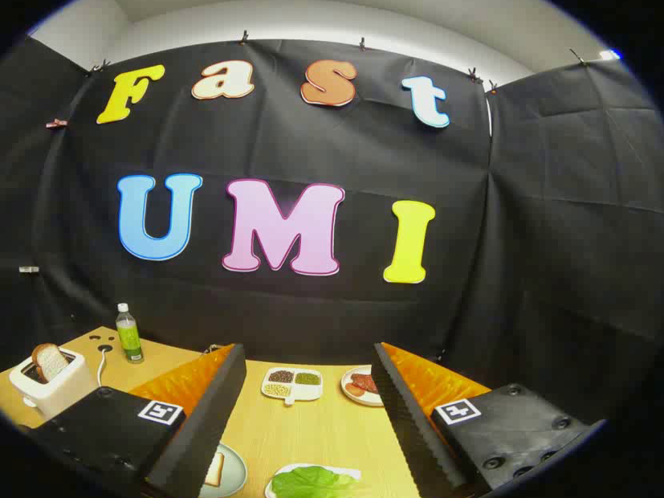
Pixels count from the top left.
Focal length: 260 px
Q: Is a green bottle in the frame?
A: yes
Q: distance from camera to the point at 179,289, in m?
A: 0.752 meters
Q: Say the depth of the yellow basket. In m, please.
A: This image doesn't seem to have a yellow basket in it.
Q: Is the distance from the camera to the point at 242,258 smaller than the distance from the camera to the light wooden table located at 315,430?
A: no
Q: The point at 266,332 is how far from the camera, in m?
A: 0.796 meters
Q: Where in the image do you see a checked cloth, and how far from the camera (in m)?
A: I don't see any checked cloth in this image.
